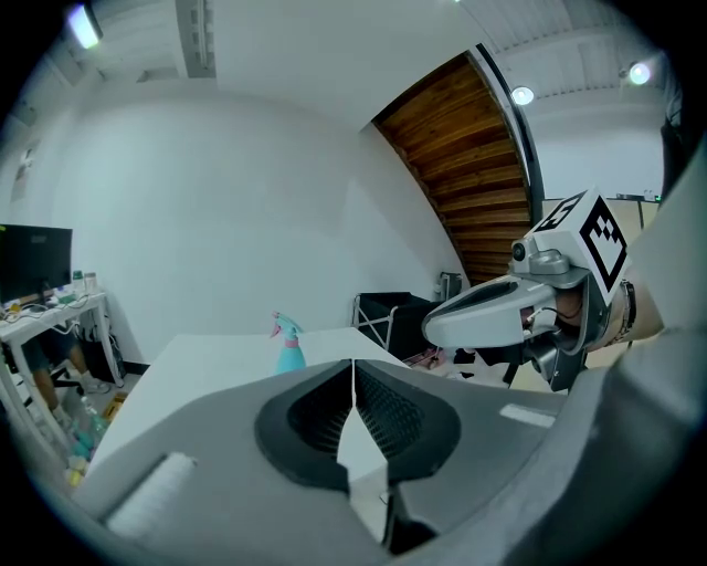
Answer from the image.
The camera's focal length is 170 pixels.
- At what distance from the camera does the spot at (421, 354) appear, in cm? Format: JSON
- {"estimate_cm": 163.5}
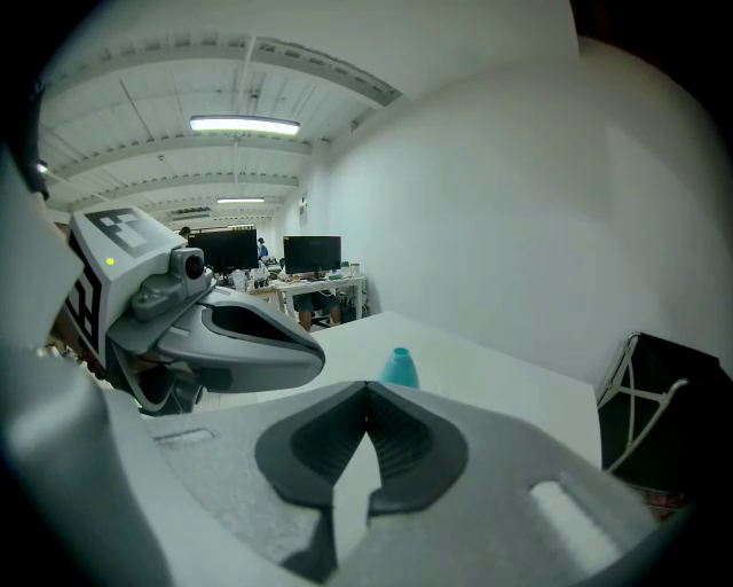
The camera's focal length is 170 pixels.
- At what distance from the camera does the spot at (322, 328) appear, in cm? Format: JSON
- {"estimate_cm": 212.6}
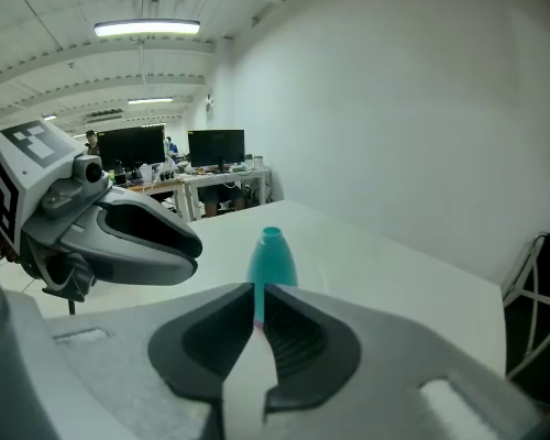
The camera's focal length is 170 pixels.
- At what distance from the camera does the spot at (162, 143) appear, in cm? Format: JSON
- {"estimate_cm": 119.8}
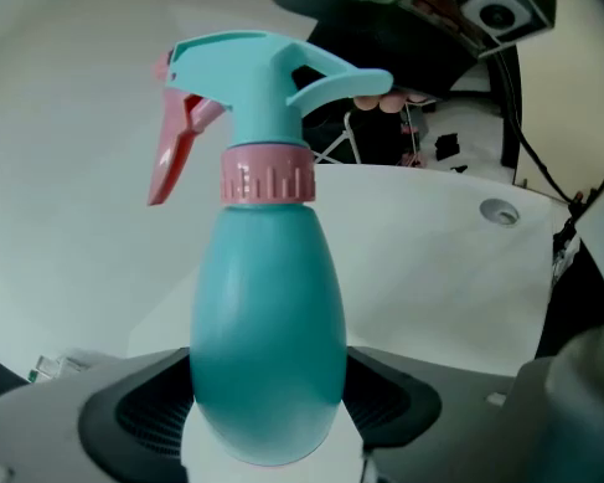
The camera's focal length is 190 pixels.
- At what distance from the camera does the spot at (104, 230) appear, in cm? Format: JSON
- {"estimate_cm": 59.2}
